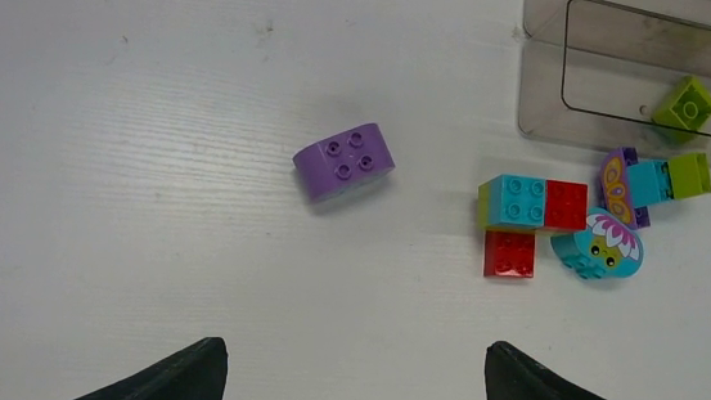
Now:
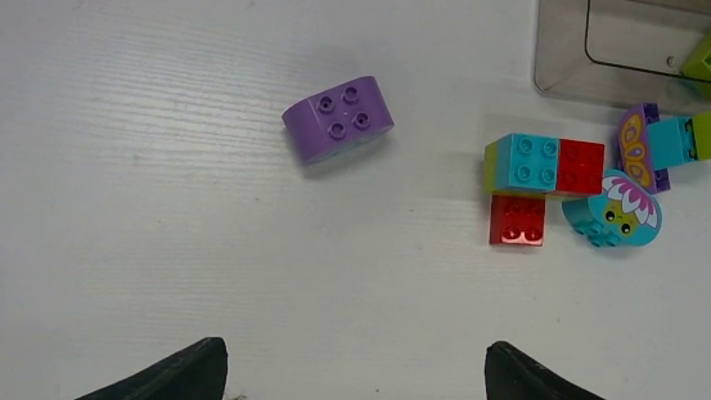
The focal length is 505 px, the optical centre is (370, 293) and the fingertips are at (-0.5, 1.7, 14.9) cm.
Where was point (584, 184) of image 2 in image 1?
[570, 221]
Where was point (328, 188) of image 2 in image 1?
[334, 224]
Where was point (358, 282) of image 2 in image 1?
[361, 311]
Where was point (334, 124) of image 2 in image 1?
[340, 165]
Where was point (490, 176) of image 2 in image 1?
[484, 214]
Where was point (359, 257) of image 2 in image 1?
[362, 288]
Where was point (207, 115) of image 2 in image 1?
[224, 157]
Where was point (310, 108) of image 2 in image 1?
[319, 151]
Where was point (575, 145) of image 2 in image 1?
[560, 185]
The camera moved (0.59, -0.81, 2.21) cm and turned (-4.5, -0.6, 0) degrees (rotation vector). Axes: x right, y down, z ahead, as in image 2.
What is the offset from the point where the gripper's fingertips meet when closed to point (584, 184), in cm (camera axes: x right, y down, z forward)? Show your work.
Same point in image 1: (570, 221)
Lens distortion: small
Without the rotation = (570, 221) rotated by (4.5, 0.6, 0) degrees = (579, 180)
Disparity in x = 579 - 584 = -5 px, too small to triangulate
Estimated depth ≈ 30.7 cm
Right of the camera = (x - centre x) * depth / focal length = (584 - 370) * 30.7 / 505 = 13.0 cm
Down from the camera = (y - centre y) * depth / focal length = (184 - 293) * 30.7 / 505 = -6.6 cm
Offset = (right, down, depth) - fingertips = (13.0, -6.6, 30.7) - (-0.5, 1.7, 14.9) = (13.5, -8.3, 15.8) cm
Between the fingers? no
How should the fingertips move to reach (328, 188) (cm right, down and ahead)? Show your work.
Same point in image 1: (334, 224)
Lens distortion: small
Without the rotation = (334, 224) rotated by (4.5, 0.6, 0) degrees = (339, 183)
Disparity in x = 339 - 328 = 11 px
Pixels from centre = 339 - 370 = -31 px
Depth = (focal length * move right - pixels from centre * move ahead) / disparity = (505 * 0.59 - (-31) * 2.21) / 11 = (297.95 - (-68.51)) / 11 = 366.46 / 11 = 33.3 cm
Right of the camera = (x - centre x) * depth / focal length = (328 - 370) * 33.3 / 505 = -2.8 cm
Down from the camera = (y - centre y) * depth / focal length = (188 - 293) * 33.3 / 505 = -6.9 cm
Offset = (right, down, depth) - fingertips = (-2.8, -6.9, 33.3) - (-0.5, 1.7, 14.9) = (-2.3, -8.6, 18.4) cm
Between the fingers? no
